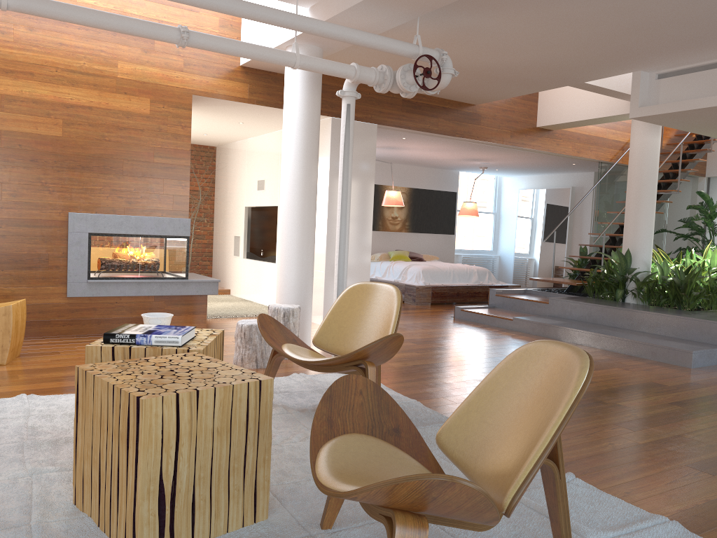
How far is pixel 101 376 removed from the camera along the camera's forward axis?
212 cm

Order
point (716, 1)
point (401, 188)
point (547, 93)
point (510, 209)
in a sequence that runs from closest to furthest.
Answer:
point (716, 1), point (547, 93), point (401, 188), point (510, 209)

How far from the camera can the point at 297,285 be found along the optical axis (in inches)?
214

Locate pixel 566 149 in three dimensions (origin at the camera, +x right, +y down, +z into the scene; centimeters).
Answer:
(295, -169, 878)

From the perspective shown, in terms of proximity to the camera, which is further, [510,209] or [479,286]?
[510,209]

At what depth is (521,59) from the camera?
5.75m

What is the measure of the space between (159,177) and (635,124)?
17.5ft

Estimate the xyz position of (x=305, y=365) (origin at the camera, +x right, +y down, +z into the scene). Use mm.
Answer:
(-295, 538, 3469)

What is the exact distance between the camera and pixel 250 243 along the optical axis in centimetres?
869

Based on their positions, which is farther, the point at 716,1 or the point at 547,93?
the point at 547,93

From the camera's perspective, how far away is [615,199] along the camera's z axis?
9637mm

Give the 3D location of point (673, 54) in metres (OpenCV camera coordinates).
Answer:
(2.72, -1.86, 5.37)

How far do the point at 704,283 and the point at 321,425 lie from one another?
21.0ft

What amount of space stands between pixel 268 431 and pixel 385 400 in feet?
1.42

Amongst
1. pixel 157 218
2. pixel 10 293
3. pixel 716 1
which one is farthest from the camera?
pixel 157 218

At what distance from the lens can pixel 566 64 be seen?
230 inches

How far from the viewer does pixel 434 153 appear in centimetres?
984

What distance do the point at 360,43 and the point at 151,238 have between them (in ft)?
8.92

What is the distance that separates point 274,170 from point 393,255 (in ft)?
10.9

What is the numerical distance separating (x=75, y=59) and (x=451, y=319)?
5.01 meters

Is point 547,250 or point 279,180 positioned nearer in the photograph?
point 279,180

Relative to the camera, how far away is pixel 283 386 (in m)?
4.11

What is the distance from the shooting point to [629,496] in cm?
260
